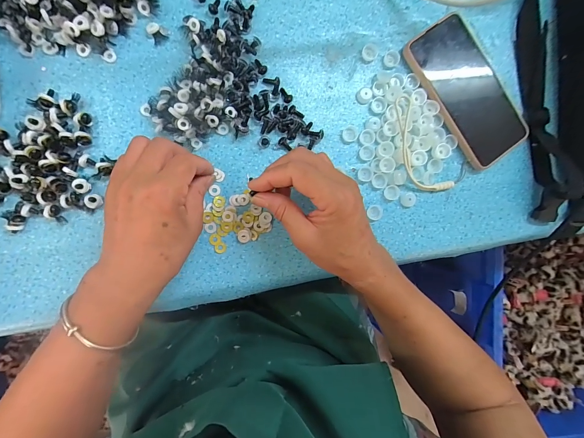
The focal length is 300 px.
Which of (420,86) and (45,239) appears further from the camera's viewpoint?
(420,86)

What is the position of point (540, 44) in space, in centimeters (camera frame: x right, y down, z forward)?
(27.9, -19.6, 33.4)

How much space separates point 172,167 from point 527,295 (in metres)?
0.80

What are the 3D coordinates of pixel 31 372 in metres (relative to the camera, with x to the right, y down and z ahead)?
(-0.194, 0.115, 0.222)

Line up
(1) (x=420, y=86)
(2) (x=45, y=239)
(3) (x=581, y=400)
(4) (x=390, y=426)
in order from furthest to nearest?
(3) (x=581, y=400), (1) (x=420, y=86), (2) (x=45, y=239), (4) (x=390, y=426)

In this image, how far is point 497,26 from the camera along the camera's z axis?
1.108 feet

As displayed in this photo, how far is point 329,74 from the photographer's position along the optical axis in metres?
0.32

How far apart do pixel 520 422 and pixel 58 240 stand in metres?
0.48

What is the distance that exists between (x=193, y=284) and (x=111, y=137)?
16.5cm

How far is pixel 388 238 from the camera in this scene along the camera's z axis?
335mm

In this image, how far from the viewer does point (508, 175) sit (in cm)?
34.9

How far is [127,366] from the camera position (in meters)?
0.37

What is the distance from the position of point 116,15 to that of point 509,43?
419mm

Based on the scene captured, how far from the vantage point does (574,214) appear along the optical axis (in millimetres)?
347

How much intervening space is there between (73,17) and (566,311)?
1.05 meters

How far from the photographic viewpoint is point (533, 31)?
328 millimetres

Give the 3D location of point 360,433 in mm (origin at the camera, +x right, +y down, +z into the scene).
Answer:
(49, 155, 214)

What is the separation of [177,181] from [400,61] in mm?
271

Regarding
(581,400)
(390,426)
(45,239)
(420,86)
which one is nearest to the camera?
(390,426)

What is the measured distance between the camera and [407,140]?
32.1cm

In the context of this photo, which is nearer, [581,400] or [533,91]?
[533,91]

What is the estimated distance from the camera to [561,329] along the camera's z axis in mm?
747

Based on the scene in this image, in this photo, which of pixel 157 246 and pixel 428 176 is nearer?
pixel 157 246
